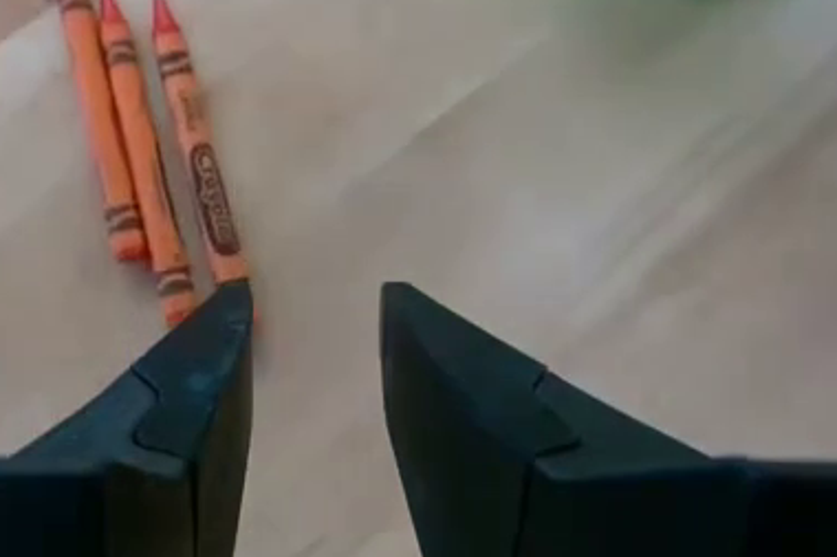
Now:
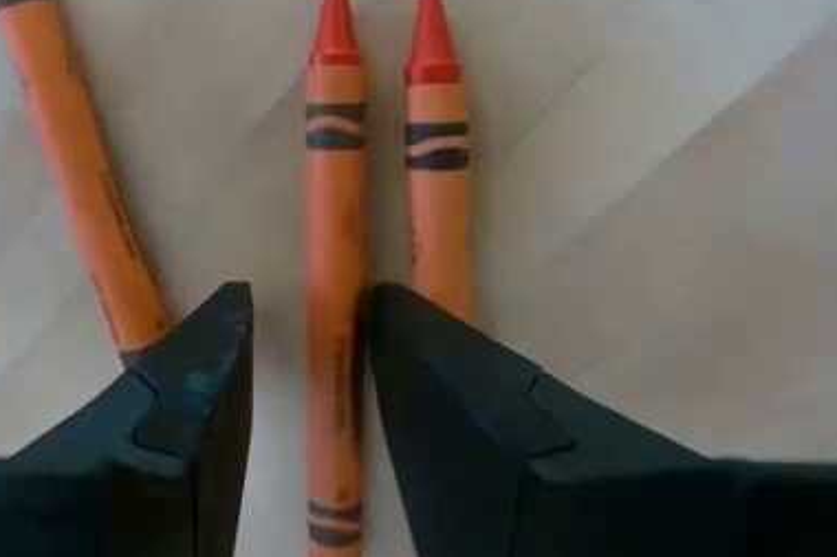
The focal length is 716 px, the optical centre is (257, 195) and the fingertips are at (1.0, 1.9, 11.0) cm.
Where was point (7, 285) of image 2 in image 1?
[23, 173]
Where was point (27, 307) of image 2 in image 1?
[31, 187]
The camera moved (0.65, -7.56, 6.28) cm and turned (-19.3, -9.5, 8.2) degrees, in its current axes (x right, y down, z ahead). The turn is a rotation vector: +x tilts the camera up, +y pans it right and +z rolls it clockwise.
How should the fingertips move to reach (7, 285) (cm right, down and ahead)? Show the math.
Same point in image 1: (23, 173)
Lens distortion: small
Without the rotation = (23, 173) rotated by (19.3, 9.5, -8.2) degrees = (121, -47)
Parallax in y = -47 - 285 = -332 px
Pixels from centre = -47 - 195 = -242 px
Depth = (focal length * move down - pixels from centre * move ahead) / parallax = (716 * (-7.56) - (-242) * 6.28) / (-332) = (-5412.96 - (-1519.76)) / (-332) = -3893.2 / (-332) = 11.7 cm
Right of the camera = (x - centre x) * depth / focal length = (7 - 257) * 11.7 / 716 = -4.1 cm
Down from the camera = (y - centre y) * depth / focal length = (285 - 195) * 11.7 / 716 = 1.5 cm
From the fingertips = (right, down, depth) - fingertips = (-4.1, 1.5, 11.7) - (1.0, 1.9, 11.0) = (-5.1, -0.4, 0.7) cm
Between the fingers? no
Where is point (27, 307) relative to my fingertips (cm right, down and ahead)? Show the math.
Same point in image 1: (31, 187)
Lens distortion: small
Without the rotation = (31, 187) rotated by (19.3, 9.5, -8.2) degrees = (132, -34)
Parallax in y = -34 - 307 = -341 px
Pixels from centre = -34 - 195 = -229 px
Depth = (focal length * move down - pixels from centre * move ahead) / parallax = (716 * (-7.56) - (-229) * 6.28) / (-341) = (-5412.96 - (-1438.12)) / (-341) = -3974.84 / (-341) = 11.7 cm
Right of the camera = (x - centre x) * depth / focal length = (27 - 257) * 11.7 / 716 = -3.8 cm
Down from the camera = (y - centre y) * depth / focal length = (307 - 195) * 11.7 / 716 = 1.8 cm
From the fingertips = (right, down, depth) - fingertips = (-3.8, 1.8, 11.7) - (1.0, 1.9, 11.0) = (-4.8, -0.1, 0.7) cm
Between the fingers? maybe
